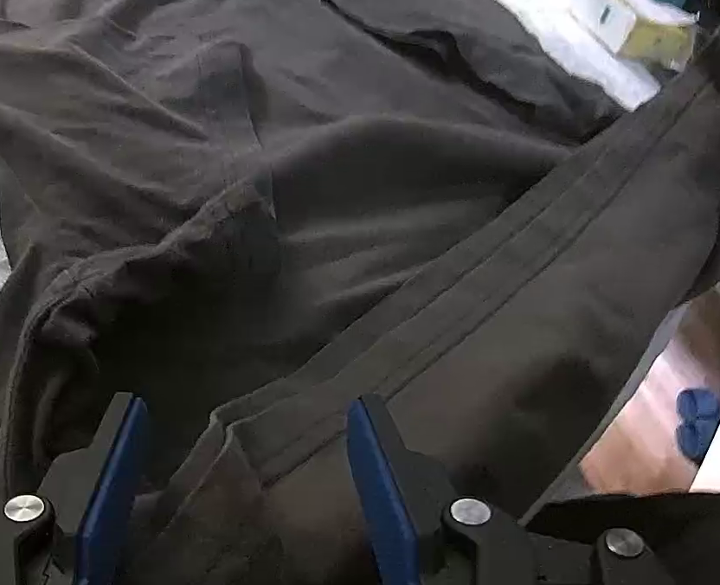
is the spot at pixel 113,211 more distant from the lens than the spot at pixel 283,234
(Y/N)
N
what depth is the spot at pixel 107,3 at
24.8 centimetres
Calculate the distance from the spot at pixel 107,3 to the spot at pixel 283,234.
18.9 centimetres
Which of the spot at pixel 382,118 and the spot at pixel 614,18 is the camera farther from?
the spot at pixel 614,18
is the spot at pixel 9,512 closer than 14 centimetres to the camera
(Y/N)
Y
What distance is the spot at pixel 469,288 from the camera at?
19.2 centimetres
